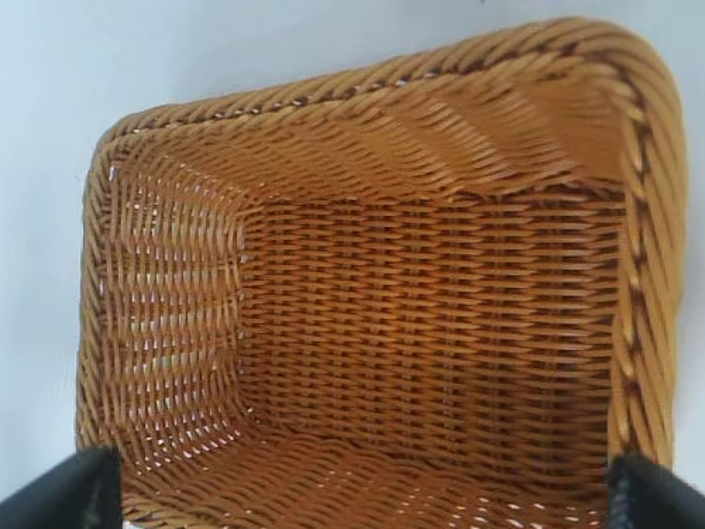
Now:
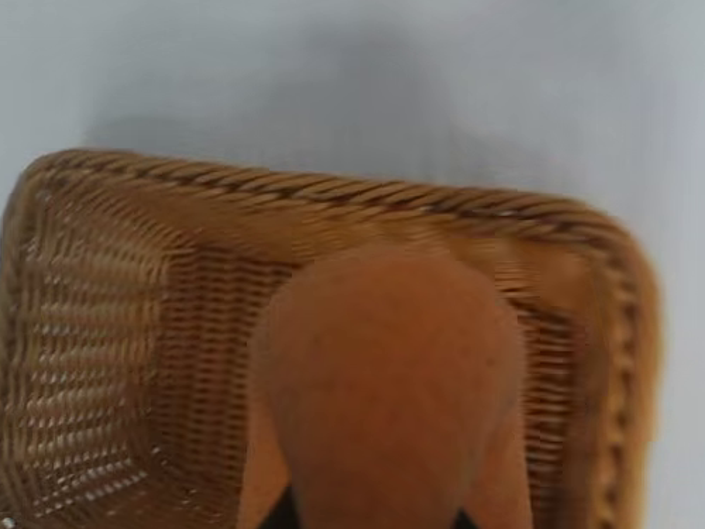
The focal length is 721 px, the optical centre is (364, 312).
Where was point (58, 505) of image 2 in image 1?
[158, 464]
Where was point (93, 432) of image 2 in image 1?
[189, 396]
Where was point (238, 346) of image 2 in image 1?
[309, 294]
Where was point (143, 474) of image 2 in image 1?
[237, 434]
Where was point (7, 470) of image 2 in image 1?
[110, 433]
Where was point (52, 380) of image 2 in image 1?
[145, 347]
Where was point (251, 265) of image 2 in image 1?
[315, 213]
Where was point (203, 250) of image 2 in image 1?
[272, 208]
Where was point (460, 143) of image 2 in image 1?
hidden
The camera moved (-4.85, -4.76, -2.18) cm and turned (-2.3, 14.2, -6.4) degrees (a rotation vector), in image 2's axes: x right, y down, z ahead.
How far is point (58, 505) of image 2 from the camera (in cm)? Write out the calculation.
In image 1: (158, 464)
Lens distortion: small
Without the rotation = (158, 464) rotated by (2.3, -14.2, 6.4) degrees = (-68, 412)
Parallax in x = -68 - 58 = -126 px
Pixels from centre = -68 - 364 = -432 px
Depth = (focal length * move right - pixels from centre * move ahead) / parallax = (721 * (-4.85) - (-432) * (-2.18)) / (-126) = (-3496.85 - 941.76) / (-126) = -4438.61 / (-126) = 35.2 cm
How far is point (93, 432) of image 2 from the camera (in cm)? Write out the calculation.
In image 1: (189, 396)
Lens distortion: small
Without the rotation = (189, 396) rotated by (2.3, -14.2, 6.4) degrees = (-23, 341)
Parallax in x = -23 - 93 = -116 px
Pixels from centre = -23 - 364 = -387 px
Depth = (focal length * move right - pixels from centre * move ahead) / parallax = (721 * (-4.85) - (-387) * (-2.18)) / (-116) = (-3496.85 - 843.66) / (-116) = -4340.51 / (-116) = 37.4 cm
